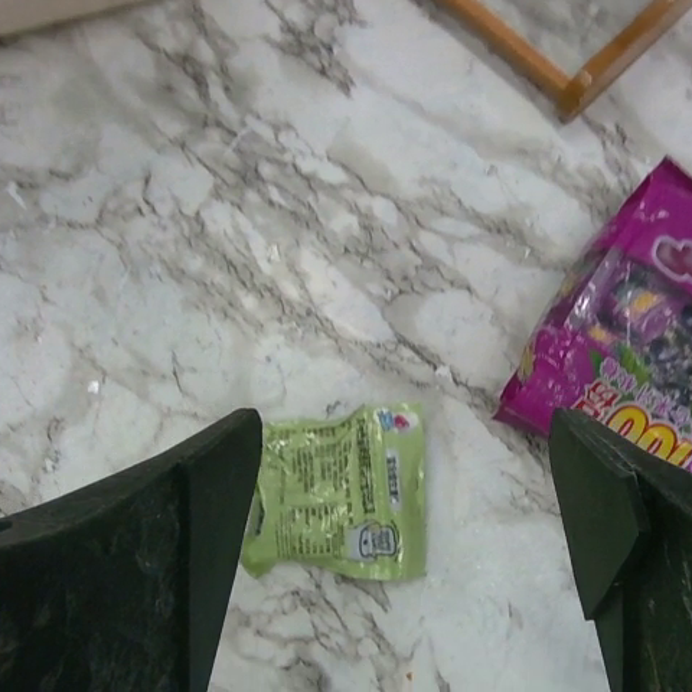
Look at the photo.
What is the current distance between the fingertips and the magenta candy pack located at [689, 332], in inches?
7.4 in
